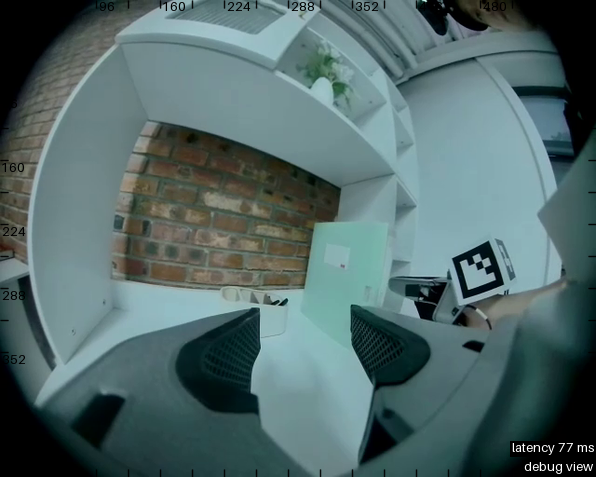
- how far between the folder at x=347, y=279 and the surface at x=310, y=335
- I get 0.187m.
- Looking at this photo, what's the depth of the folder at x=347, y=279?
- The camera is 0.351m from the folder at x=347, y=279.
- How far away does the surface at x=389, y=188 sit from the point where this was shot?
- Looks like 0.377m.
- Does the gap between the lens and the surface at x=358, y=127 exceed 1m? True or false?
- False.
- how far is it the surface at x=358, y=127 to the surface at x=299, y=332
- My estimate is 0.770m.
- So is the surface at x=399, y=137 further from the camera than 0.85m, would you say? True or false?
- False.
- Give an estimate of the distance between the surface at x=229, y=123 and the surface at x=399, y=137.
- 0.715m
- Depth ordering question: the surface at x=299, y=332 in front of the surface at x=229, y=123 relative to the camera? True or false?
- False.
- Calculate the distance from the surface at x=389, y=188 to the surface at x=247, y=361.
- It comes to 0.489m.
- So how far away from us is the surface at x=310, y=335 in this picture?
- Close to 0.344m.
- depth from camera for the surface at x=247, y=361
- Depth: 0.068m.
